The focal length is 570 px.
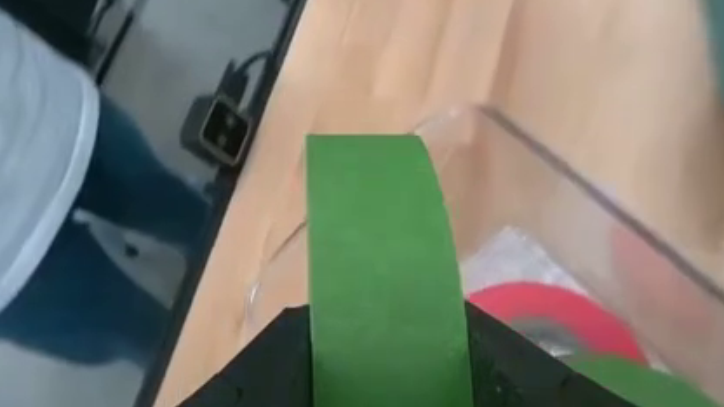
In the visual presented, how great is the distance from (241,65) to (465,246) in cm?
25.7

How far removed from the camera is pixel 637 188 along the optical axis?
0.319m

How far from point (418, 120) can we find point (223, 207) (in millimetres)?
174

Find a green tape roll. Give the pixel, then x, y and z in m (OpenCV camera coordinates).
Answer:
(382,367), at (0.003, 0.026, 0.087)

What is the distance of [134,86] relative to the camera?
227.2 cm

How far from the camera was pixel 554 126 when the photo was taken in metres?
0.358

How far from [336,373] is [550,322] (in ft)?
0.715

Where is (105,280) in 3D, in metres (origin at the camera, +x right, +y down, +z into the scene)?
(-0.334, 0.101, 0.706)

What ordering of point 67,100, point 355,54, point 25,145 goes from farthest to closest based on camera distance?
1. point 67,100
2. point 25,145
3. point 355,54

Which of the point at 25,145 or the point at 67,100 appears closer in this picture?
the point at 25,145

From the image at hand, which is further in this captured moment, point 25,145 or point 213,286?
point 25,145

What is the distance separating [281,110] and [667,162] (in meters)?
0.290

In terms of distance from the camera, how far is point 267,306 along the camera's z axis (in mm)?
397

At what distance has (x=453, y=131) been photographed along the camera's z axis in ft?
1.280

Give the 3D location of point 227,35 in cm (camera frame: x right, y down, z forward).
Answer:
(-50.8, -62.7, 211.0)

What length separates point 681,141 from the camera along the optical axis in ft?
1.049

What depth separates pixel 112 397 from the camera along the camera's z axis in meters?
1.663

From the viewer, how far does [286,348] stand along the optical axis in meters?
0.080
